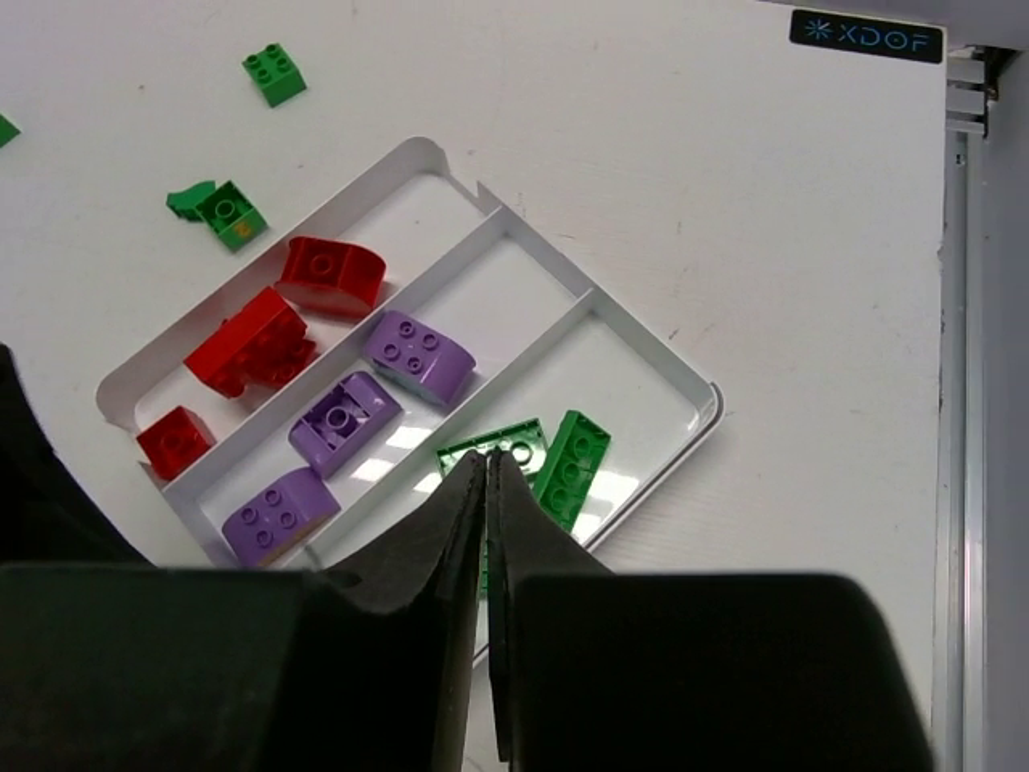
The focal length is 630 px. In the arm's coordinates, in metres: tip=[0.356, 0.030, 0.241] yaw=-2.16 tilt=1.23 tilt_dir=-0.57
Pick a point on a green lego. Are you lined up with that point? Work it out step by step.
Green lego: pixel (274, 71)
Where the gripper would land if it went straight down: (522, 557)
Gap right in the image ~ -0.181 m
Gap up in the image ~ 0.341 m
Image right, in the arm's axes = (cos(yaw), sin(yaw)) = (cos(-2.16), sin(-2.16)) = (-0.556, -0.831)
Image up, in the arm's axes = (-sin(yaw), cos(yaw)) = (0.831, -0.556)
Move = gap right * image right + gap up * image up = -0.181 * (-0.556, -0.831) + 0.341 * (0.831, -0.556) = (0.384, -0.039) m
Goal = tip + move = (0.356, 0.030) + (0.384, -0.039) = (0.740, -0.009) m
Length of the move = sqrt(0.384**2 + (-0.039)**2) = 0.386 m
Lined up (within 0.02 m)? 0.386 >= 0.02, so no
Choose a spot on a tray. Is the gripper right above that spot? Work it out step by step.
Tray: pixel (555, 346)
Where the gripper would land if it went straight down: (522, 557)
Gap right in the image ~ 0.021 m
Gap up in the image ~ 0.128 m
Image right, in the arm's axes = (cos(yaw), sin(yaw)) = (cos(-2.16), sin(-2.16)) = (-0.556, -0.831)
Image up, in the arm's axes = (-sin(yaw), cos(yaw)) = (0.831, -0.556)
Move = gap right * image right + gap up * image up = 0.021 * (-0.556, -0.831) + 0.128 * (0.831, -0.556) = (0.095, -0.089) m
Goal = tip + move = (0.356, 0.030) + (0.095, -0.089) = (0.451, -0.059) m
Length of the move = sqrt(0.095**2 + (-0.089)**2) = 0.130 m
Lined up (within 0.02 m)? 0.130 >= 0.02, so no
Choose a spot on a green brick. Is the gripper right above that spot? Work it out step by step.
Green brick: pixel (576, 451)
Where the gripper would land if it went straight down: (522, 557)
Gap right in the image ~ 0.032 m
Gap up in the image ~ 0.057 m
Image right, in the arm's axes = (cos(yaw), sin(yaw)) = (cos(-2.16), sin(-2.16)) = (-0.556, -0.831)
Image up, in the arm's axes = (-sin(yaw), cos(yaw)) = (0.831, -0.556)
Move = gap right * image right + gap up * image up = 0.032 * (-0.556, -0.831) + 0.057 * (0.831, -0.556) = (0.030, -0.058) m
Goal = tip + move = (0.356, 0.030) + (0.030, -0.058) = (0.386, -0.028) m
Length of the move = sqrt(0.030**2 + (-0.058)**2) = 0.065 m
Lined up (within 0.02 m)? 0.065 >= 0.02, so no
